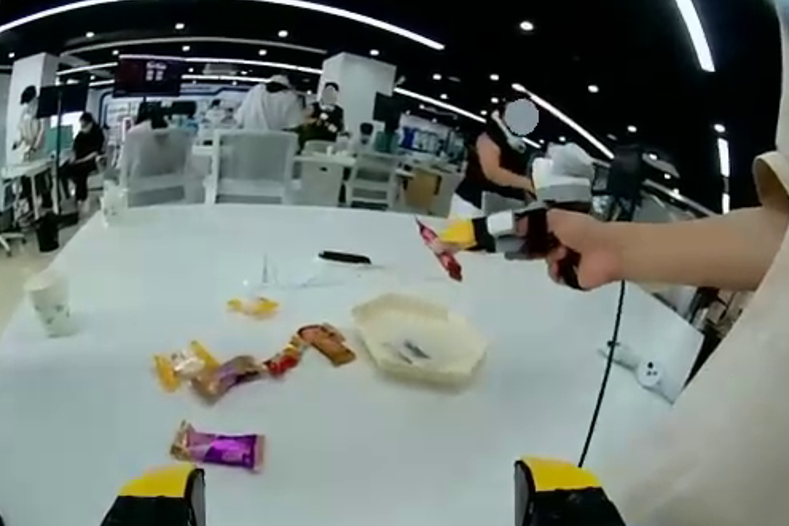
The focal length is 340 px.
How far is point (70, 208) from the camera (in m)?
2.673
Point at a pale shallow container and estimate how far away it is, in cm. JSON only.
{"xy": [415, 340], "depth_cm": 51.5}
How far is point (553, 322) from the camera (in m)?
0.697
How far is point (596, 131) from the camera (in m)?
4.273
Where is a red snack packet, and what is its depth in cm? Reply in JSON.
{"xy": [447, 260], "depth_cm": 40.3}
